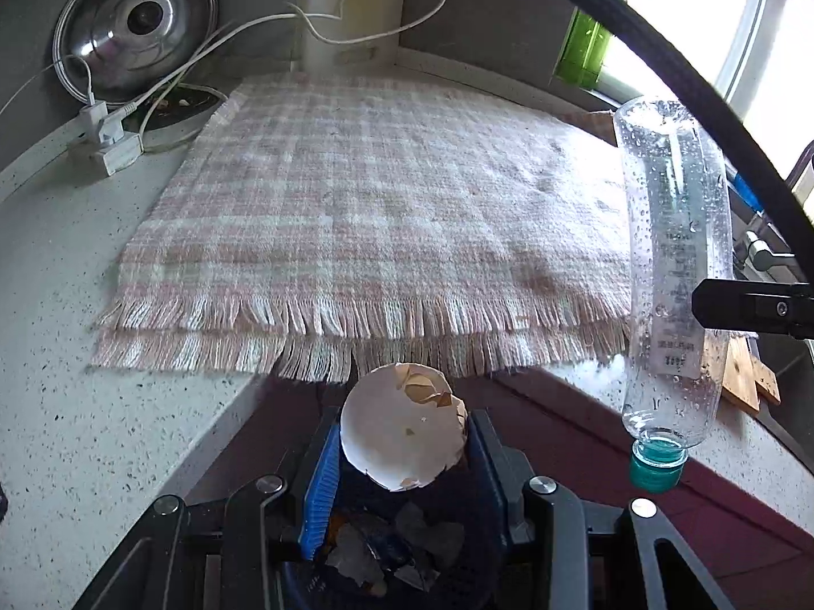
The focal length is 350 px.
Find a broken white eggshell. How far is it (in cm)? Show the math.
Position in the image: (402, 426)
Edge pixels: (365, 375), (438, 477)
Span in the image = sqrt((438 - 365)^2 + (477 - 375)^2) = 125 px
Real span ≈ 4.2 cm
Distance = focal length * real span / span in the image = 350 * 4.2 / 125 = 11.8 cm
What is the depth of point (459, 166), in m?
0.311
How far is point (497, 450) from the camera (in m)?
0.091
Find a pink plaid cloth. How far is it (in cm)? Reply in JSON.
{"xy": [379, 198], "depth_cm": 25.9}
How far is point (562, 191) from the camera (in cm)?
31.5
